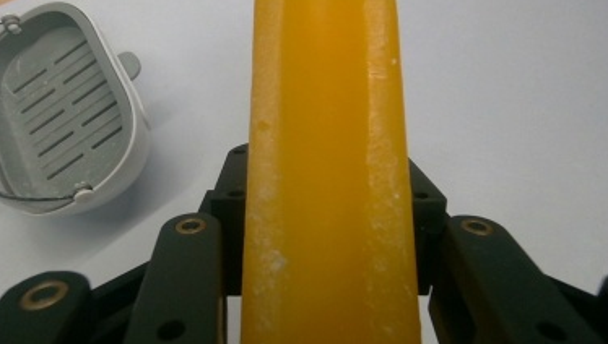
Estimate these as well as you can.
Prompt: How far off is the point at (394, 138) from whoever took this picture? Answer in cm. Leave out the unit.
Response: 7.7

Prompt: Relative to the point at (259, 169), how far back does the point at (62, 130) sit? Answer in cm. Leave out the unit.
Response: 12.1

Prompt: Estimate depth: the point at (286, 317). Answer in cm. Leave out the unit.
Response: 6.6

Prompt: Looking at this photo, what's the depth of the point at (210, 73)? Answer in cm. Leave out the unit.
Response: 25.4

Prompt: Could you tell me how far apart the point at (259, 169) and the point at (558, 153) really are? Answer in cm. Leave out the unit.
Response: 25.8

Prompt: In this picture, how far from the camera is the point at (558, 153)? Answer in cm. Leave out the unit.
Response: 25.2

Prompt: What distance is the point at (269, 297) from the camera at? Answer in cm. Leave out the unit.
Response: 6.7

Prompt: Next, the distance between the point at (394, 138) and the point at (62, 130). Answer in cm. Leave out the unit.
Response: 19.9

